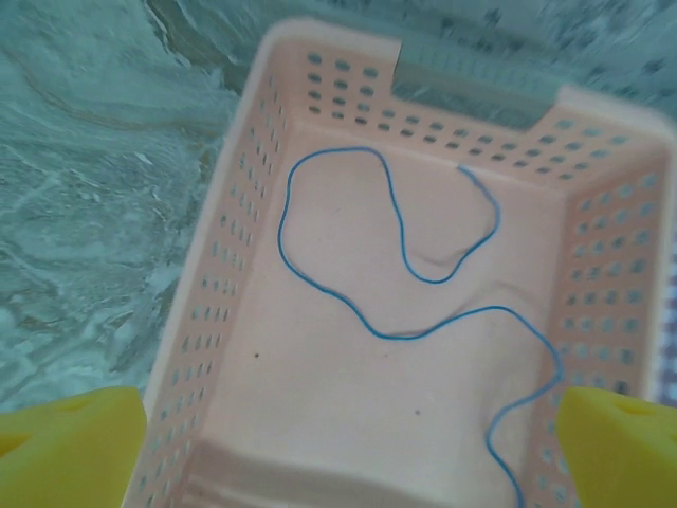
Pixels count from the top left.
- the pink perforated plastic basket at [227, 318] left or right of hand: left
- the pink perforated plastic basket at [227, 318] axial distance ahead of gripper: 5.1 in
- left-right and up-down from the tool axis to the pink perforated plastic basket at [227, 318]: left: 2.7 in, down: 2.5 in
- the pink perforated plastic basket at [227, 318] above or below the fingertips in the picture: above
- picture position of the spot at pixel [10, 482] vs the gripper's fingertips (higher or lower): lower
